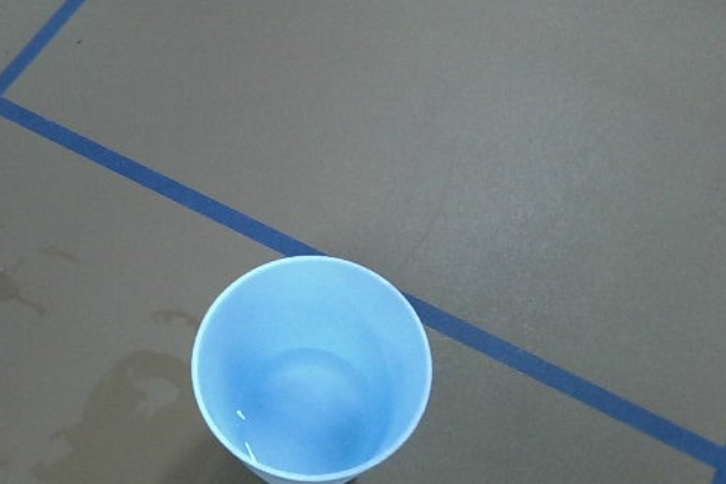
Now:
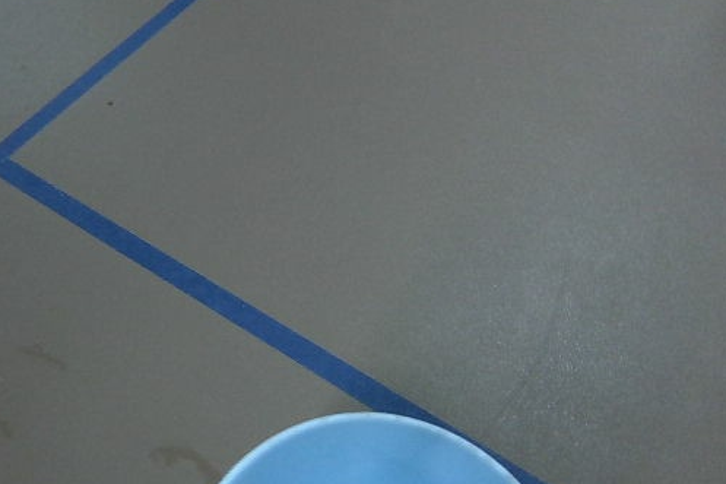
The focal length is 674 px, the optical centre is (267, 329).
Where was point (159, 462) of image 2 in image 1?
[159, 322]
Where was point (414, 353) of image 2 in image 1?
[341, 224]
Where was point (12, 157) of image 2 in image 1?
[4, 95]
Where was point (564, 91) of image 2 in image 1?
[453, 2]
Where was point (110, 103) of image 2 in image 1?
[79, 41]
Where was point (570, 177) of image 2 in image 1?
[457, 76]
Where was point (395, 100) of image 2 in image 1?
[316, 20]
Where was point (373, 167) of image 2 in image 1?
[301, 80]
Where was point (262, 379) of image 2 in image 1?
[228, 255]
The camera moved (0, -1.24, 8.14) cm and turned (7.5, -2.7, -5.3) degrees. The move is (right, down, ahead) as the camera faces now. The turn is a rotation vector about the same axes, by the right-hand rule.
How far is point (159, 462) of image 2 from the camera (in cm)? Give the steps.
Match in image 1: (159, 322)
Lens distortion: small
Corrected for the turn = (159, 322) rotated by (-7.5, 2.7, 5.3) degrees = (188, 402)
Disparity in y = 402 - 462 = -60 px
Pixels from centre = 402 - 329 = 73 px
Depth = (focal length * move down - pixels from centre * move ahead) / disparity = (674 * (-1.24) - 73 * 8.14) / (-60) = (-835.76 - 594.22) / (-60) = -1429.98 / (-60) = 23.8 cm
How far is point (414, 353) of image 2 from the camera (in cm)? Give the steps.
Match in image 1: (341, 224)
Lens distortion: small
Corrected for the turn = (341, 224) rotated by (-7.5, 2.7, 5.3) degrees = (378, 321)
Disparity in x = 378 - 414 = -36 px
Pixels from centre = 378 - 267 = 111 px
Depth = (focal length * move right - pixels from centre * move ahead) / disparity = (674 * 0 - 111 * 8.14) / (-36) = (0 - 903.54) / (-36) = -903.54 / (-36) = 25.1 cm
